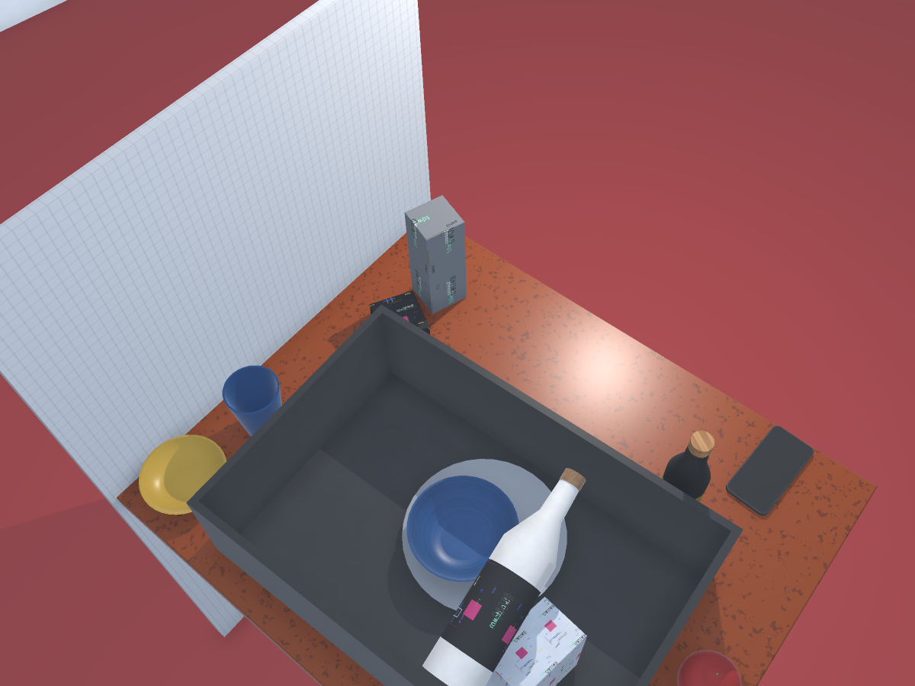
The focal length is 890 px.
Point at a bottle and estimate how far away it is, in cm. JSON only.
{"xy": [503, 593], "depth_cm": 106.9}
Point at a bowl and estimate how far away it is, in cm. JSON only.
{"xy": [458, 526], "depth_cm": 131.5}
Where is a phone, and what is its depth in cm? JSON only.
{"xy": [769, 470], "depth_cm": 135.7}
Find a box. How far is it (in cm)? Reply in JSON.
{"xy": [540, 649], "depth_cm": 112.5}
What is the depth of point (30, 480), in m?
2.184
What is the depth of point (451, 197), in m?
2.677
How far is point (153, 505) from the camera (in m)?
1.323
